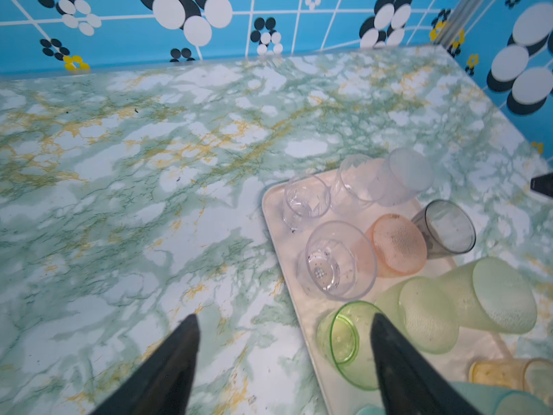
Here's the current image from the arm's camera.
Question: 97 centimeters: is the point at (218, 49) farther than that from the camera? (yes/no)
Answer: no

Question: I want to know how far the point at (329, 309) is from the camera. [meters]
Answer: roughly 0.323 meters

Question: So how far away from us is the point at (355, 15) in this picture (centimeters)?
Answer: roughly 54.5 centimeters

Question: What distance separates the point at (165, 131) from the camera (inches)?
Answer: roughly 15.9 inches

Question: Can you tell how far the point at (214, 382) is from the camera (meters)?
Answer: roughly 0.280 meters

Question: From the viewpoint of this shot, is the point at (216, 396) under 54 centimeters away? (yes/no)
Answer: yes

